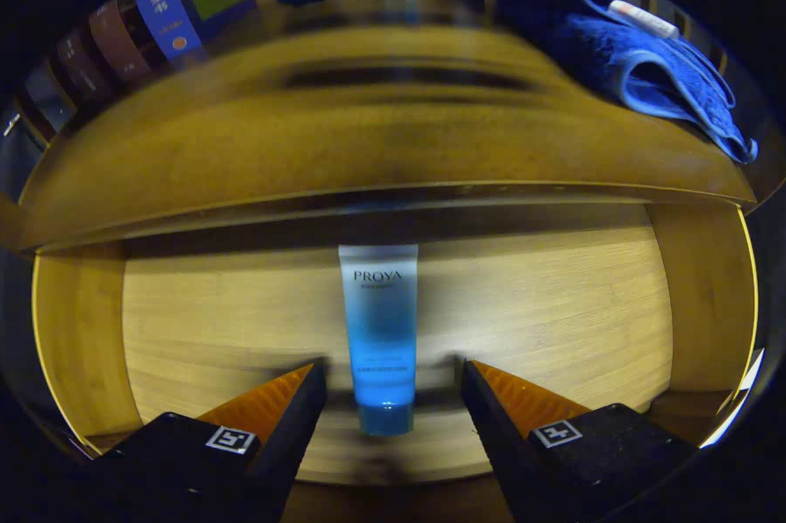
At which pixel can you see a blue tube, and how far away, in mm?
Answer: (x=380, y=338), 131 millimetres
